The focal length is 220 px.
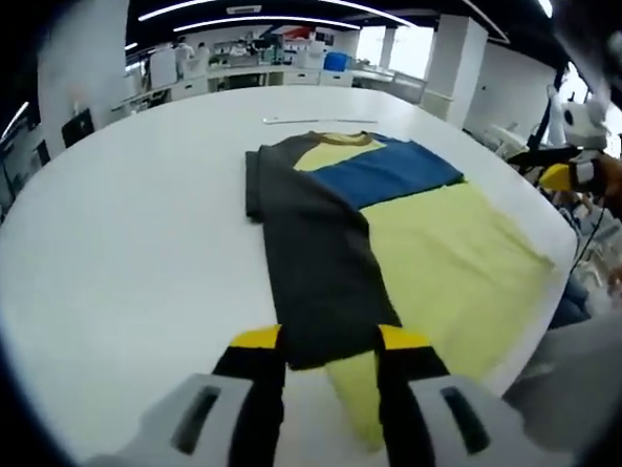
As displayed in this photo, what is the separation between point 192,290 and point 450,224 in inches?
11.63

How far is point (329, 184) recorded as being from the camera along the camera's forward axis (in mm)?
277

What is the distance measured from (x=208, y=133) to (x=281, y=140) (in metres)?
0.174

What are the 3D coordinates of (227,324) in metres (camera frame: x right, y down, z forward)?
(-0.065, 0.068, 0.151)

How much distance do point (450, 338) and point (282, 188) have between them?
0.752 feet

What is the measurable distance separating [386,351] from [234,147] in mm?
381

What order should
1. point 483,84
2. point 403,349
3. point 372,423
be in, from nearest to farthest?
point 403,349 → point 372,423 → point 483,84

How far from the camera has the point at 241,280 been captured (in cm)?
17.9

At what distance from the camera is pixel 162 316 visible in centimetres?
14.7

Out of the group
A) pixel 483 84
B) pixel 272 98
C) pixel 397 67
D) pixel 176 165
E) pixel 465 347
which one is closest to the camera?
pixel 465 347

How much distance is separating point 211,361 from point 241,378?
8.8 cm

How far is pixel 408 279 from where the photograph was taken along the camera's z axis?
7.25 inches

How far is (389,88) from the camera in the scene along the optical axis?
2180 mm

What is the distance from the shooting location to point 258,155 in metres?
0.316

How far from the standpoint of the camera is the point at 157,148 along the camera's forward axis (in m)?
0.371

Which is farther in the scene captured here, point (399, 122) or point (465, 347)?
point (399, 122)

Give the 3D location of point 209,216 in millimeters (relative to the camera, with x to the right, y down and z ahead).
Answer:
(-114, -19, 232)

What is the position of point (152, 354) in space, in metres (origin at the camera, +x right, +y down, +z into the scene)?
(-0.127, 0.092, 0.123)

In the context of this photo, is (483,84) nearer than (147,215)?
No

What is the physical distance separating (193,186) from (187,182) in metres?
0.020

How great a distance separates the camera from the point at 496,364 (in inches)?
4.67

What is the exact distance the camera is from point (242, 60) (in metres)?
3.114

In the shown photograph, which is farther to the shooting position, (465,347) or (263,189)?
(263,189)
